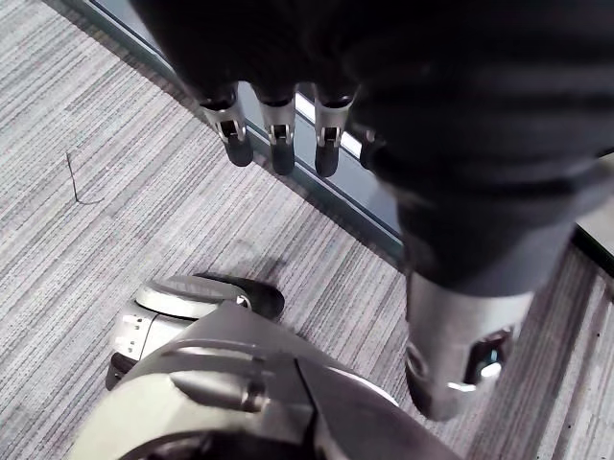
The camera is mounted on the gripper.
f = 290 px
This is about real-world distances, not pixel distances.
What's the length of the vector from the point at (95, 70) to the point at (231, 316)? 630 mm
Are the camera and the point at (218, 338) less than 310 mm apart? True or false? true
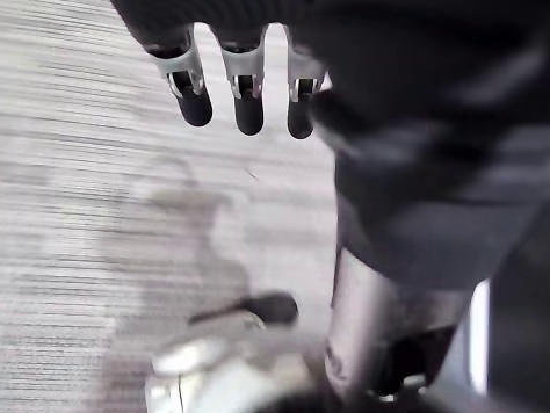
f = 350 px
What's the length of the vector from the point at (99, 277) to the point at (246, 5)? 573 mm
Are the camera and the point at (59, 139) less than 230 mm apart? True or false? false
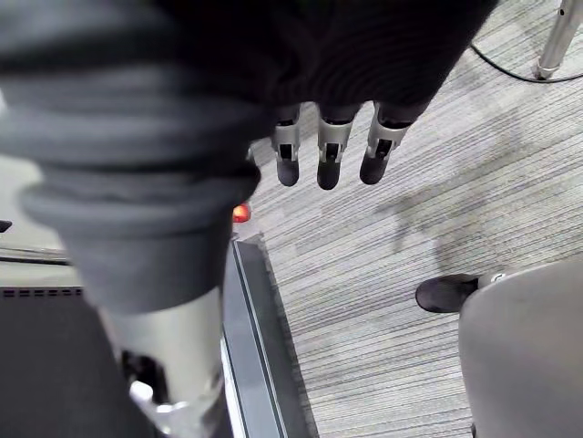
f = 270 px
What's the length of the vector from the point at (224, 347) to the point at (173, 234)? 536 mm
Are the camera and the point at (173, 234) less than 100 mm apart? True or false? true
